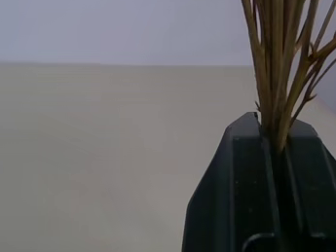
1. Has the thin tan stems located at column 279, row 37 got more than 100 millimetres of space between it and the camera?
no
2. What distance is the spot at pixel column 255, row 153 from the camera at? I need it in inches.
It's 2.8 inches away.
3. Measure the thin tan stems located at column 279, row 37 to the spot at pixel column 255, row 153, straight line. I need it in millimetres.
Looks like 23 millimetres.
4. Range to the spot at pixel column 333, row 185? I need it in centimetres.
Roughly 6.7 centimetres from the viewpoint.
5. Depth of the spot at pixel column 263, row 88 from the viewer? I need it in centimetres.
Roughly 7.8 centimetres.
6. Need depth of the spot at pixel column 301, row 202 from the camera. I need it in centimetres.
Depth: 6.5 centimetres.
